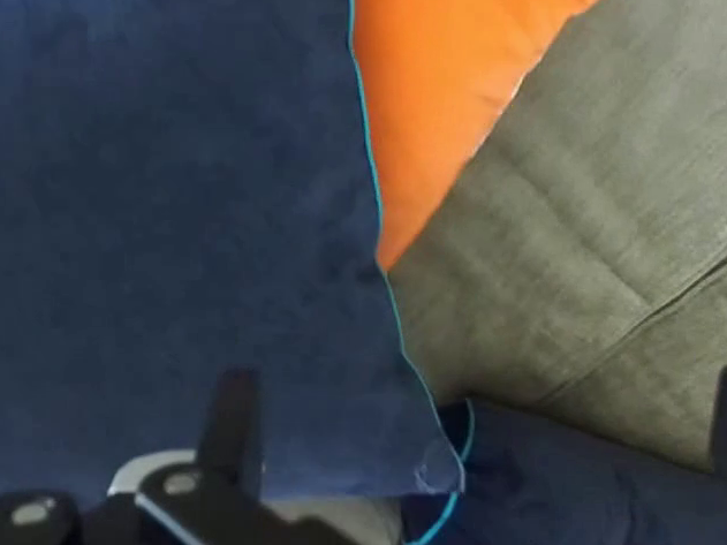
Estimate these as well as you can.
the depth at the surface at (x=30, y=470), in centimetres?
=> 49.3 cm.
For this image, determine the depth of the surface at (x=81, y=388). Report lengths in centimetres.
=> The surface at (x=81, y=388) sits about 47.5 cm away.
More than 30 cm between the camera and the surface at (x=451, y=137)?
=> yes
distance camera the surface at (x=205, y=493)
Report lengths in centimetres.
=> Maybe 11.2 cm.
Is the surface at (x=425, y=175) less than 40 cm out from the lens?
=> no
